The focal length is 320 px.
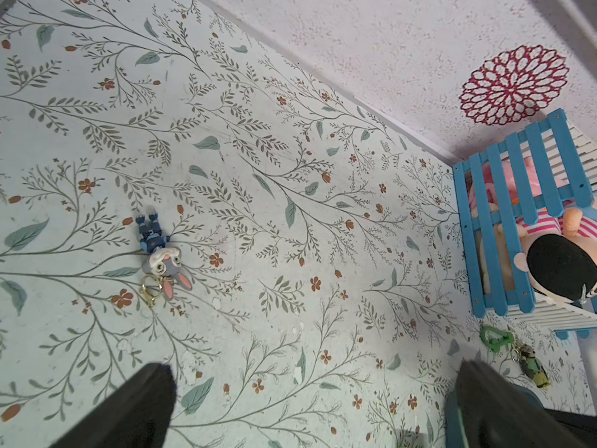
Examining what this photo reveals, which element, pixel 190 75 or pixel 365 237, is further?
pixel 365 237

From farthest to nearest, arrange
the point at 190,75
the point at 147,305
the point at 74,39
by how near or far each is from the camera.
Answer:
1. the point at 190,75
2. the point at 74,39
3. the point at 147,305

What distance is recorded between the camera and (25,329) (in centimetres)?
26.9

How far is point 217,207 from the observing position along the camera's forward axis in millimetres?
376

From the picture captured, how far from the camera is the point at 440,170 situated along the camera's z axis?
640mm

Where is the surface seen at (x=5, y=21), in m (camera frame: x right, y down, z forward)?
(-0.289, -0.191, 0.326)

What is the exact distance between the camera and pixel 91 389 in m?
0.276

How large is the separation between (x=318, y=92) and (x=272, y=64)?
0.086 meters

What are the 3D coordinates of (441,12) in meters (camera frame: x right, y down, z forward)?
(0.219, -0.303, 0.446)

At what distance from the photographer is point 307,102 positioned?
1.655 ft

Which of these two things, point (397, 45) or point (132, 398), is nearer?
point (132, 398)

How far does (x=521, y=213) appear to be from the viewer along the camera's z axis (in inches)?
20.40

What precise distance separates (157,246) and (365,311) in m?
0.269

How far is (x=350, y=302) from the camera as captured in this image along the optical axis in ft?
1.406

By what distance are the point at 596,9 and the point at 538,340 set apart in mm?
564

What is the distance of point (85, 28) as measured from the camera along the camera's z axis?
14.33 inches

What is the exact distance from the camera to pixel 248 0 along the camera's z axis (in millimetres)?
484

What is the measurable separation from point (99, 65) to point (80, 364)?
285 mm

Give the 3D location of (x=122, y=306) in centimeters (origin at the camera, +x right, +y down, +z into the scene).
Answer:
(-15.5, 6.7, 30.5)

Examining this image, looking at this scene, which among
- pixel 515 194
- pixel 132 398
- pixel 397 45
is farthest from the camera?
pixel 515 194

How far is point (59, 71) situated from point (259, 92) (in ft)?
0.741

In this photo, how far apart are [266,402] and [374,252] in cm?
23.8

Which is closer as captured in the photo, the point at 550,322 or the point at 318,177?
the point at 318,177
